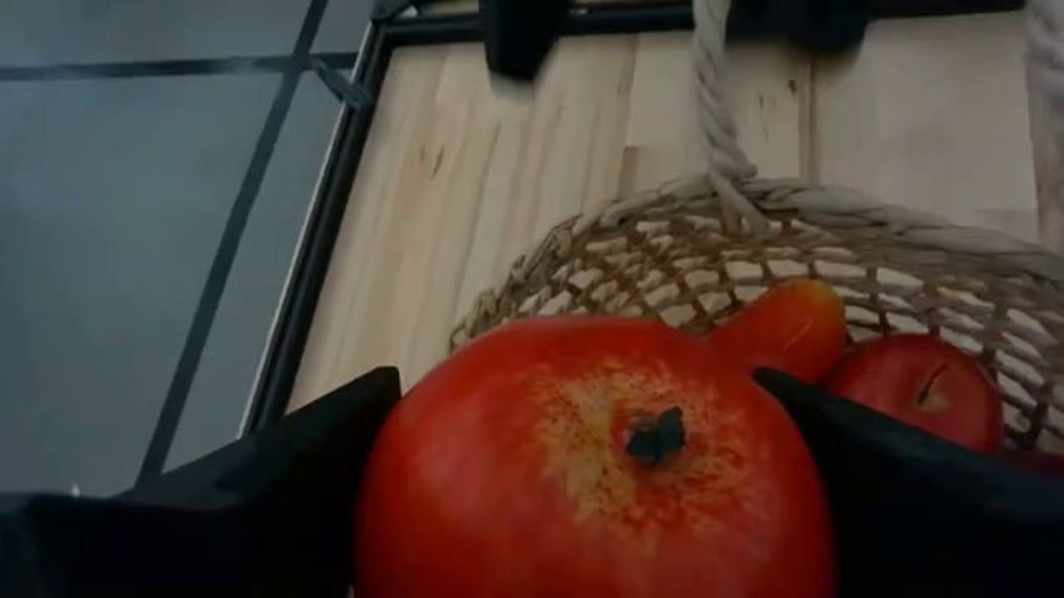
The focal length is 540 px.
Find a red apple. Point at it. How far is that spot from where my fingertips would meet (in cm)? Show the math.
Where the fingertips would meet: at (585, 398), depth ~ 11.0 cm
Red apple: at (594, 465), depth ~ 6.9 cm
Forward = object depth - fingertip depth = 6.9 - 11.0 = -4.1 cm
Right of the fingertips ~ -0.3 cm
Down from the fingertips ~ 0.2 cm
Total distance = sqrt(forward**2 + right**2 + down**2) = sqrt((-4.1)**2 + (-0.3)**2 + 0.2**2) = 4.1 cm
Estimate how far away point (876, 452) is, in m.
0.073
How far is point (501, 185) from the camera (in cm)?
46.8
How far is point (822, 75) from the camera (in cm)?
42.0
